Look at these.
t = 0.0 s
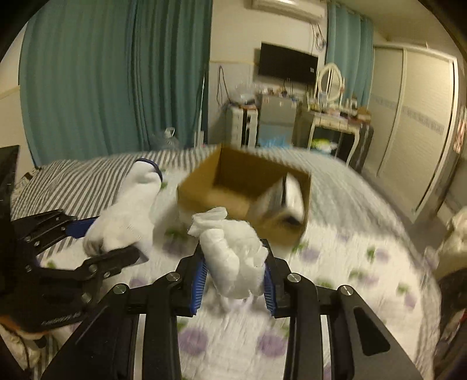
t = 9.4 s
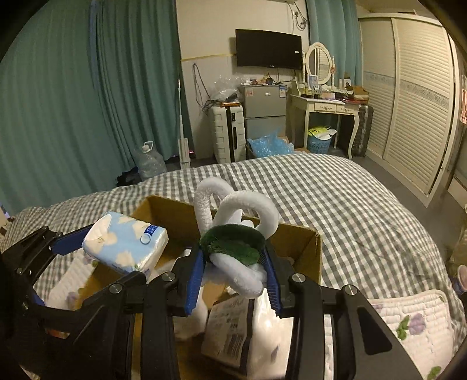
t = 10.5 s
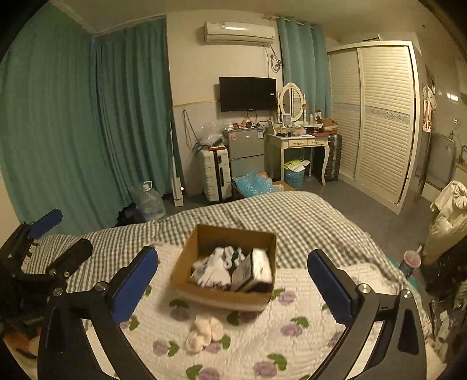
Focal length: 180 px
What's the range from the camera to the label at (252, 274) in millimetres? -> Its depth is about 345 mm.
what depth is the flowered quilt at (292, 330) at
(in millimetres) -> Looks like 299 mm.
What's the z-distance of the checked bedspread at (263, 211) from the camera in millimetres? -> Roughly 713 mm from the viewpoint.
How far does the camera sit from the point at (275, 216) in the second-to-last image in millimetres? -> It's 97 mm away.
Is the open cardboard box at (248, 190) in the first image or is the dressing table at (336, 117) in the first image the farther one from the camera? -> That's the dressing table.
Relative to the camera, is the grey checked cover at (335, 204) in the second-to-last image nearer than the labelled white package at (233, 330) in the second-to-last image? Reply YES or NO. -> NO
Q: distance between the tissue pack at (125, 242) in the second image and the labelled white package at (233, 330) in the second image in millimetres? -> Best guess: 116 mm.
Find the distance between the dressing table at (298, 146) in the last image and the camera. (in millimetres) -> Roughly 1982 mm from the viewpoint.
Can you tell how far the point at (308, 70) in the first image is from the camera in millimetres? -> 1638 mm from the camera.
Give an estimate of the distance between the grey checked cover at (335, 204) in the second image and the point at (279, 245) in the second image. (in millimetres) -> Just about 205 mm.
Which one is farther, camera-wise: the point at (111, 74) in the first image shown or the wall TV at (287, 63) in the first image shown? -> The wall TV at (287, 63) in the first image shown is farther.
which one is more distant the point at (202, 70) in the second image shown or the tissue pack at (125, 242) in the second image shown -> I think the point at (202, 70) in the second image shown.
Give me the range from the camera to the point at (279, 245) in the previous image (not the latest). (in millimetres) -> Maybe 205 mm.
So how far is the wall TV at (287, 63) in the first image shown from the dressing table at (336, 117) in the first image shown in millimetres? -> About 842 mm.
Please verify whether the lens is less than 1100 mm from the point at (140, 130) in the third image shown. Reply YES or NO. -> NO
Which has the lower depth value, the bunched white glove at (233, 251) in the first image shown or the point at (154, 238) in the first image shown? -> Pretty sure it's the bunched white glove at (233, 251) in the first image shown.
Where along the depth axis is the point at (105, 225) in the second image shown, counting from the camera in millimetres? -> I'd estimate 137 mm.
